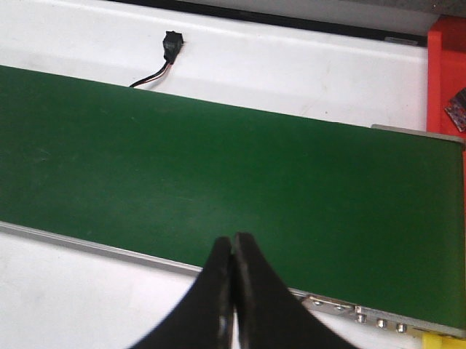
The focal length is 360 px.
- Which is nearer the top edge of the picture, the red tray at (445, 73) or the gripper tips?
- The red tray at (445, 73).
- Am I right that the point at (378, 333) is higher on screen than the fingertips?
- No.
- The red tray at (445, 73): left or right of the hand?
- Right.
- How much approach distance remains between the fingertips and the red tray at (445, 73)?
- 0.330 m.
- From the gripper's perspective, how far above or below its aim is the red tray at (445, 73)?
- 0.026 m up.
